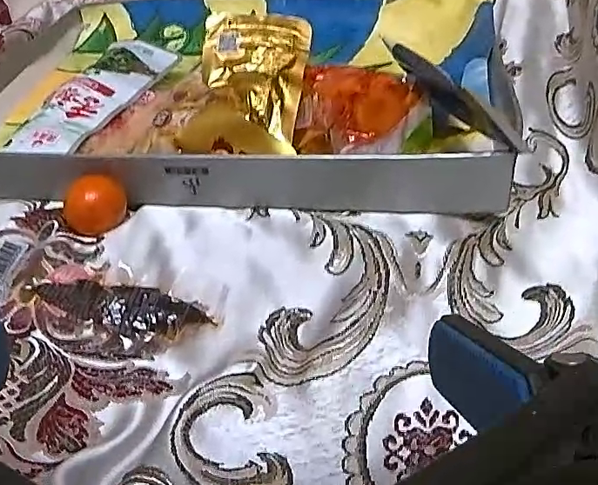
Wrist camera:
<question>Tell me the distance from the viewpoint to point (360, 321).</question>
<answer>approx. 28.3 centimeters</answer>
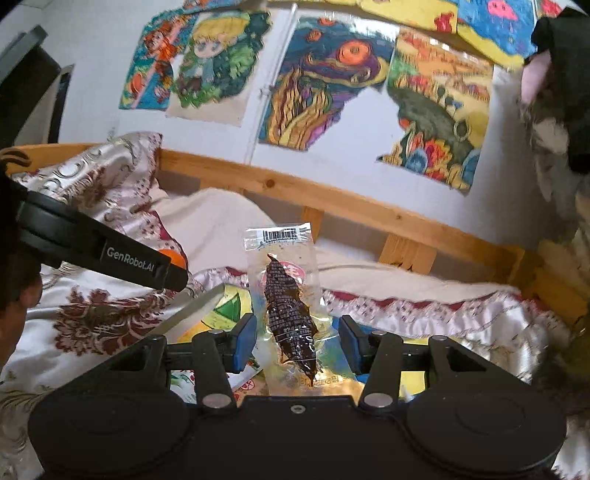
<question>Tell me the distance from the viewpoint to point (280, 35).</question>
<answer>approx. 53.6 centimeters</answer>
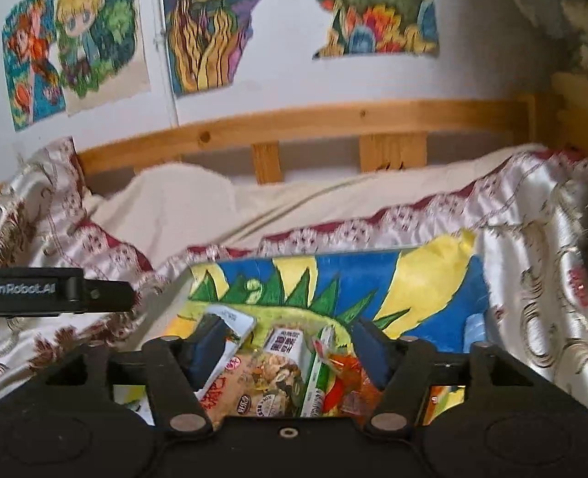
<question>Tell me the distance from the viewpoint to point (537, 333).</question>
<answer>approx. 25.0 centimeters</answer>
